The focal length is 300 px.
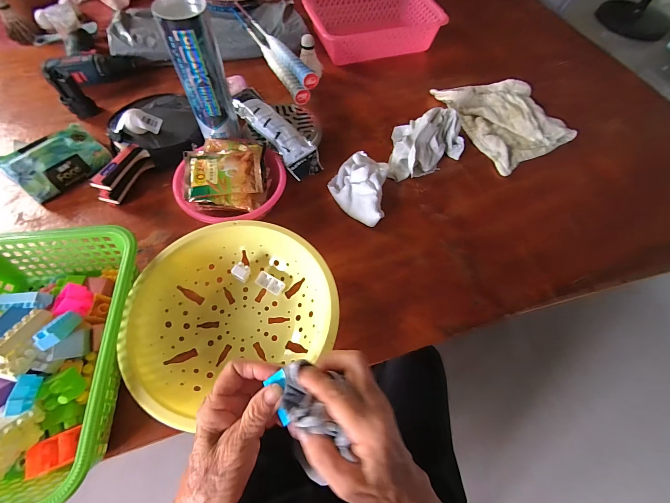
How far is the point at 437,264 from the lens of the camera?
18.84 inches

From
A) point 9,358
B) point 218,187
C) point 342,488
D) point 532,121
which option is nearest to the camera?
point 342,488

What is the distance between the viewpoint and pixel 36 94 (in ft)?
2.078

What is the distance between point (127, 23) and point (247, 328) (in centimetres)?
74.2

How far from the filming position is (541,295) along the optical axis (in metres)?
0.445

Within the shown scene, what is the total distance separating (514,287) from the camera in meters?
0.450

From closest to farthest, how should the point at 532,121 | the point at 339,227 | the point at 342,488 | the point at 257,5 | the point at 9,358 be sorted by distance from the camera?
the point at 342,488 < the point at 9,358 < the point at 339,227 < the point at 532,121 < the point at 257,5

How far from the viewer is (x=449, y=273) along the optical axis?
0.471 metres

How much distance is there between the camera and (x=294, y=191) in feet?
1.748

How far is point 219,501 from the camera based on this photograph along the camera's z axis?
0.740ft

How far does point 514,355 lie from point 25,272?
127.0 cm

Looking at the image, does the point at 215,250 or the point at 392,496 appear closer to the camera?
the point at 392,496

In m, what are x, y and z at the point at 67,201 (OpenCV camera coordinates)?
(-0.454, -0.085, 0.514)

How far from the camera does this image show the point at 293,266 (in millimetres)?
439

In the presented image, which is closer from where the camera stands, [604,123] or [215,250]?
[215,250]

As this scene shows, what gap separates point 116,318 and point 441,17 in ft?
2.866

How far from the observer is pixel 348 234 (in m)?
0.499

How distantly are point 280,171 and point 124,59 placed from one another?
0.483 m

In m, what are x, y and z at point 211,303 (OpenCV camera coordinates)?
(-0.177, 0.075, 0.434)

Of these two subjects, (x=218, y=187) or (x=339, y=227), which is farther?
(x=339, y=227)

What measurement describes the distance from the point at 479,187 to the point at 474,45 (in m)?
0.478

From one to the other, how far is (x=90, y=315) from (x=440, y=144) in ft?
1.960

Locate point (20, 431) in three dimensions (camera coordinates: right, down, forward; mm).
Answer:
(-319, 182, 306)
